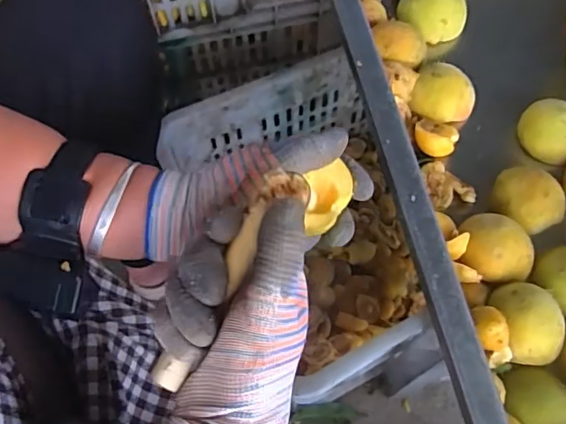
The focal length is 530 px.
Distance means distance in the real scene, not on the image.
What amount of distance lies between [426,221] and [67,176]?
0.774 ft

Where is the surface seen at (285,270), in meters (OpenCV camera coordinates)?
(0.001, 0.031, 0.269)

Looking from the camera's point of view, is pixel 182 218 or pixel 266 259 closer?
pixel 266 259

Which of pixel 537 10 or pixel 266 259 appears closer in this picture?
pixel 266 259

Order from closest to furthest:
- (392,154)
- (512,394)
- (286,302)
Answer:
(286,302) < (512,394) < (392,154)

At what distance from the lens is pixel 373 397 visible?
0.748m

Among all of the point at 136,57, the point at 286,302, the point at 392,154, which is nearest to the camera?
the point at 286,302

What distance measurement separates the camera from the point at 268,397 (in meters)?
0.260

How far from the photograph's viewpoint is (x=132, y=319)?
39.2 cm

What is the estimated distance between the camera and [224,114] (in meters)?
0.651

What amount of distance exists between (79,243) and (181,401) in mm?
129

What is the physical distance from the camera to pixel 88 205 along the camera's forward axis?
338 millimetres

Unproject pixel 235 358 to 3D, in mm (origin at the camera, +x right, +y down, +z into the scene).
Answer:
(-24, 73, 258)

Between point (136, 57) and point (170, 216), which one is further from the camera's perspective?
point (136, 57)

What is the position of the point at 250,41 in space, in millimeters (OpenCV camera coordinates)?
(-45, -239, 778)

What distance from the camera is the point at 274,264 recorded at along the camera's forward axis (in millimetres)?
268

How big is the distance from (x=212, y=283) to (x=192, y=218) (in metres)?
0.077

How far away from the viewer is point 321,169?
0.368 m

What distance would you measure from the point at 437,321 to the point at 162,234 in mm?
191

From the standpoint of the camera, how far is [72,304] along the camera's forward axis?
12.99 inches

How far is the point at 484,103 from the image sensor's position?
0.478 meters

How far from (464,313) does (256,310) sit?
15.3cm

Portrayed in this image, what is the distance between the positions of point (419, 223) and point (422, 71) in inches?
6.51
